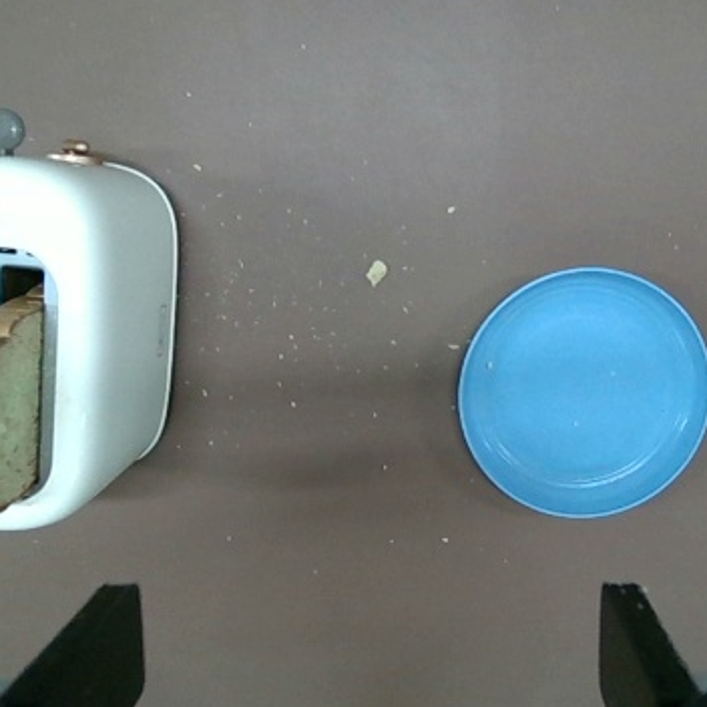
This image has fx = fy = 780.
Q1. If the image is split into two equal columns numbered 0 and 1 from the right, which holds the toaster, column 0 or column 1?
A. column 1
B. column 0
A1. A.

Q2. Which side should I shove the toaster from, left or right, so it slides out of the frame across the closer side edge?
A. left
B. right
A2. B.

